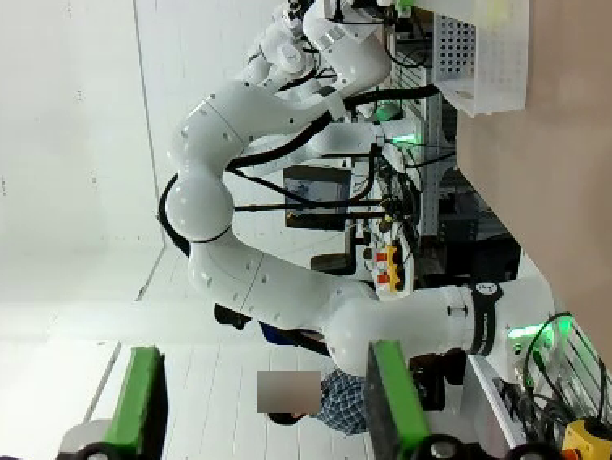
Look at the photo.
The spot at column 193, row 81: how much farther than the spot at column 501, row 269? Approximately 1.87 meters.
